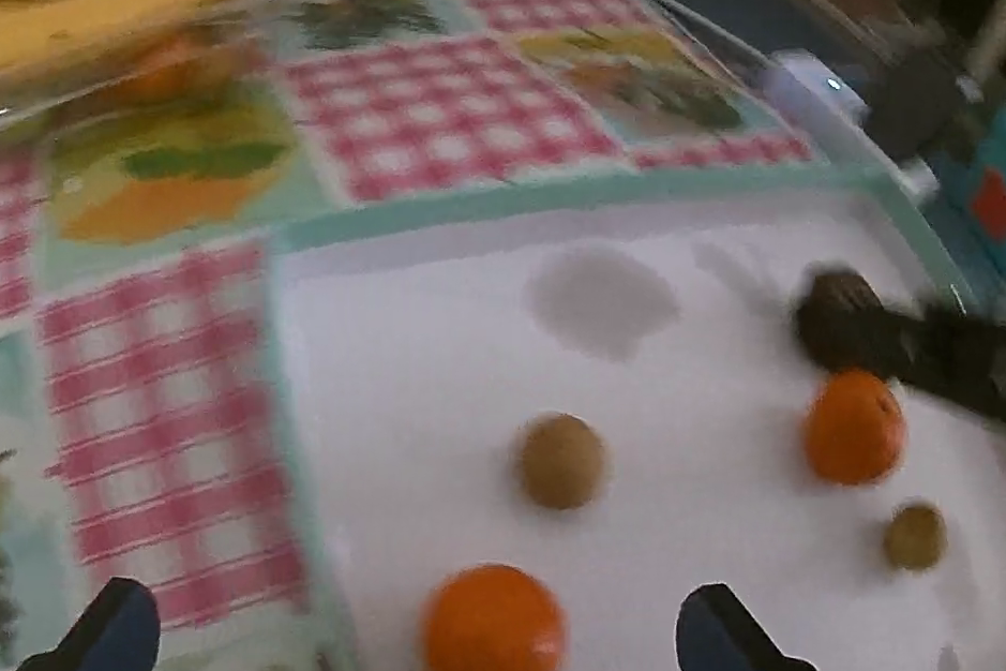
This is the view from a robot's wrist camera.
- If a line-scan sensor read this frame column by column starting from the right edge, which would it capture first, the small brown fruit at (x=913, y=537) or the kiwi?
- The small brown fruit.
- If the kiwi and the small brown fruit at (x=913, y=537) swapped places, which one would move rightward in the picture, the kiwi or the small brown fruit at (x=913, y=537)?
- The kiwi.
